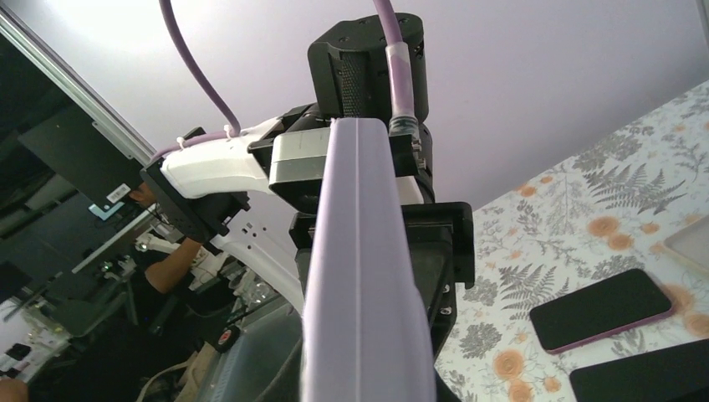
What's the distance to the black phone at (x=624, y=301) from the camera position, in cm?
~42.3 cm

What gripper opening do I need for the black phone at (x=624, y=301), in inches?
~2.6 in

